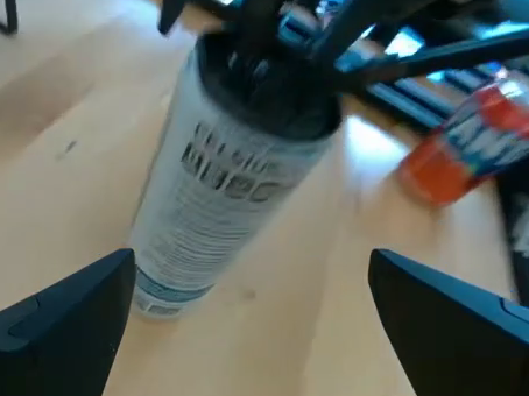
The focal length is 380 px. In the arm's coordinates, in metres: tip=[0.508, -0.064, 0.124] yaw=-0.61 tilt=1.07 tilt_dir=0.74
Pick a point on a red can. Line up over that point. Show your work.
Red can: pixel (498, 126)
Going straight down, the gripper lands at: (148, 375)
Error right in the image ≈ 0.240 m
Error up in the image ≈ 0.181 m
Image right, in the arm's axes = (cos(yaw), sin(yaw)) = (cos(-0.61), sin(-0.61)) = (0.820, -0.573)
Image up, in the arm's axes = (-sin(yaw), cos(yaw)) = (0.573, 0.820)
Move = error right × image right + error up × image up = 0.240 × (0.820, -0.573) + 0.181 × (0.573, 0.820) = (0.301, 0.011) m
Target = tip + move = (0.508, -0.064) + (0.301, 0.011) = (0.809, -0.053) m
Length of the move = √(0.301² + 0.011²) = 0.301 m
Lined up to begin with (within 0.02 m)? 0.301 ≥ 0.02, so no
